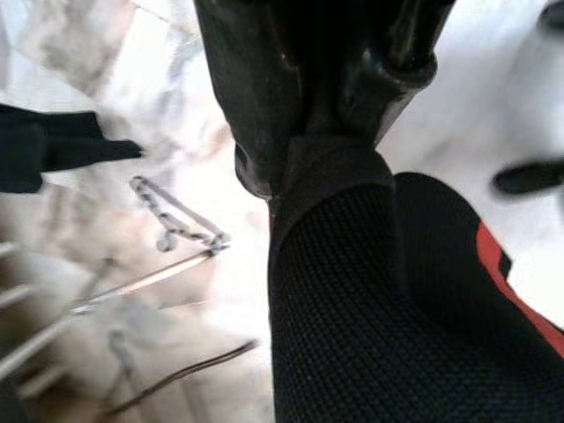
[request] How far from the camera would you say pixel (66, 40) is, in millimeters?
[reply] 1014 millimeters
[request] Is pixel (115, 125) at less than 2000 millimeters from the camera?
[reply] yep
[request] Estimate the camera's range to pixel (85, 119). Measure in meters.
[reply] 0.894 meters
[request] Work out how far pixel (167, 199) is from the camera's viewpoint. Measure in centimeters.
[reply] 103.1 centimeters
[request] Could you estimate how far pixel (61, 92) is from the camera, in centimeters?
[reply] 108.1 centimeters
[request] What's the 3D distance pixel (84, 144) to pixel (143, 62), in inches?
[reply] 12.1 inches
